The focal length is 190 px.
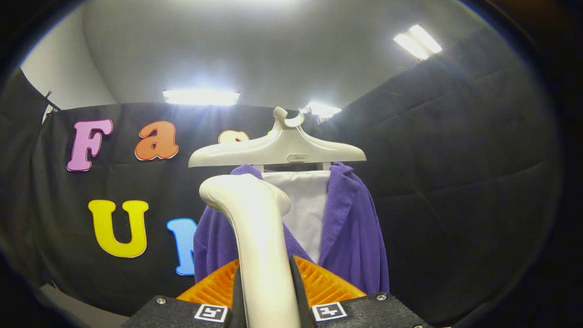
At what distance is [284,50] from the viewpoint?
69.19 inches

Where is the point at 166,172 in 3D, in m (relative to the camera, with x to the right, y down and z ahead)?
(-0.544, 0.038, 0.722)

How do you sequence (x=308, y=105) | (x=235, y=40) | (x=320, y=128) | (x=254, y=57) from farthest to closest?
(x=308, y=105)
(x=254, y=57)
(x=235, y=40)
(x=320, y=128)

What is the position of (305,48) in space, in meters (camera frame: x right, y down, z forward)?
(0.194, -1.437, 1.742)

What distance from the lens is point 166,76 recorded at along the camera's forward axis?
173.3 cm

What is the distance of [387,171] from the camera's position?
2.573 ft

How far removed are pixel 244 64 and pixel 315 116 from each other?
132.1 centimetres

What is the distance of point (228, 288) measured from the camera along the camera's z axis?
8.0 cm

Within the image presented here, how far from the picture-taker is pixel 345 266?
295 mm

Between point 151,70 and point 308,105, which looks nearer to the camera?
point 151,70

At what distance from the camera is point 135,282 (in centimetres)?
44.7

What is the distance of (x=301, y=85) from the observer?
2.50 metres

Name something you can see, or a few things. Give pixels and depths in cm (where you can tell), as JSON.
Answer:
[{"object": "matt pale plastic hanger", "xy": [278, 149]}, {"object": "ribbed purple cloth jacket", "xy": [357, 238], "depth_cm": 31.9}]

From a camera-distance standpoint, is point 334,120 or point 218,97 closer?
point 334,120

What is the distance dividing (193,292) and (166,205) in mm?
775

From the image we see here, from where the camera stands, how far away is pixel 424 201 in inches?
23.70

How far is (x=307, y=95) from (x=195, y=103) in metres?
2.18

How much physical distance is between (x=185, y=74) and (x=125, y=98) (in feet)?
3.46
